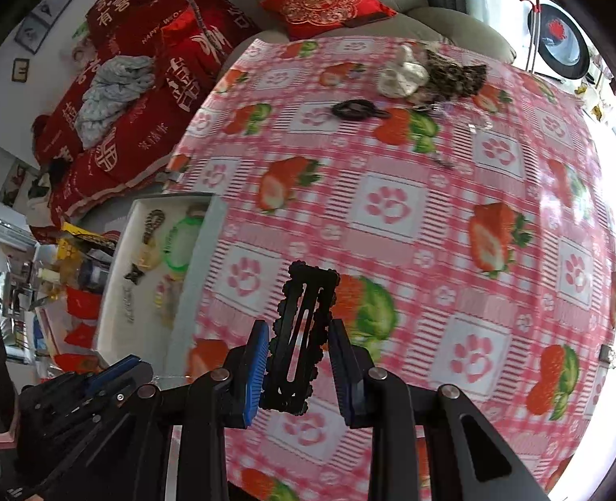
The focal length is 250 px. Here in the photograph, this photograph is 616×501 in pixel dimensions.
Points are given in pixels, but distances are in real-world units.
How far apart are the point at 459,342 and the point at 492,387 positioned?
0.207ft

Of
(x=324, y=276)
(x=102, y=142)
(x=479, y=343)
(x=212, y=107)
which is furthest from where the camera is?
(x=102, y=142)

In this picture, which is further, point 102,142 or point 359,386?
point 102,142

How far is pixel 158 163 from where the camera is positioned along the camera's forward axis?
112.2cm

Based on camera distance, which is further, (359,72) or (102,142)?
(102,142)

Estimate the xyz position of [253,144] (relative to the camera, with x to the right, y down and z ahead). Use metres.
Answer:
(-0.081, -0.161, 0.344)

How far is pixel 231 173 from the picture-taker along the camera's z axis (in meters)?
0.339

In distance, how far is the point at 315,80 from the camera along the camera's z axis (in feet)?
1.186

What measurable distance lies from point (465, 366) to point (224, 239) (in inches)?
12.09

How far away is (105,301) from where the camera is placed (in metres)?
0.315

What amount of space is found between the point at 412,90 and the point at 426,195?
0.173m

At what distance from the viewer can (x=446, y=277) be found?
20.9cm

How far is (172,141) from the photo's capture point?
3.297 ft

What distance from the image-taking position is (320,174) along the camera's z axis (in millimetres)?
287

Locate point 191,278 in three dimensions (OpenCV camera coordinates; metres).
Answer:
(-0.135, 0.031, 0.264)

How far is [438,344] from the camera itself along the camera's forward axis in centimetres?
19.2

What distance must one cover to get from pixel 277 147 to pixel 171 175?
8.47 inches

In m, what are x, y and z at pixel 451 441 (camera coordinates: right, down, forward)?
(0.039, 0.049, 0.042)

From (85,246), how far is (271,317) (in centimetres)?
75.8

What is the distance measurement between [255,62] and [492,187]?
1.785 feet

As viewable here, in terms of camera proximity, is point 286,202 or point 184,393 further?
point 286,202

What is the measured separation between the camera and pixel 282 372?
114 millimetres

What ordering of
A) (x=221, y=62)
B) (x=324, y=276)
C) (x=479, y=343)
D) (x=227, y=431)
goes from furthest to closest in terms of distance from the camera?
(x=221, y=62)
(x=227, y=431)
(x=479, y=343)
(x=324, y=276)
